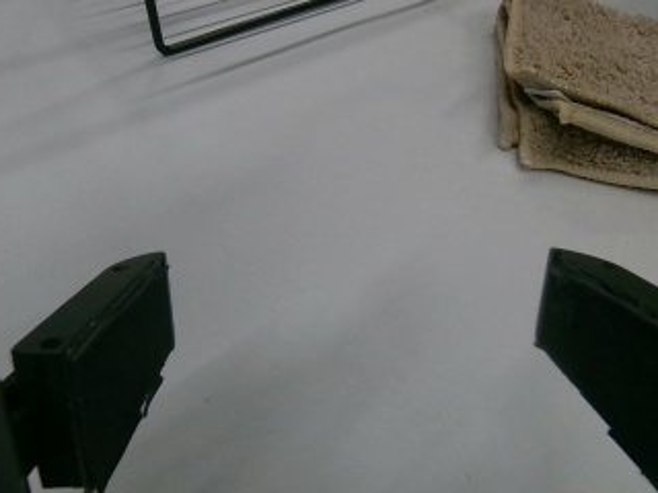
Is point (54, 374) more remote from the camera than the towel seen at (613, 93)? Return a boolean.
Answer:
False
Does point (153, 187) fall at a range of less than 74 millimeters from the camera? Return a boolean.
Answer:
False
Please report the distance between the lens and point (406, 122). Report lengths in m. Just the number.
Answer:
0.205
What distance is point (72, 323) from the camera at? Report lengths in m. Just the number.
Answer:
0.065
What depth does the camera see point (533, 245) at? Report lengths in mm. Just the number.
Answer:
171
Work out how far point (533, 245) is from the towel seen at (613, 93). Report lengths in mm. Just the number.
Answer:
94
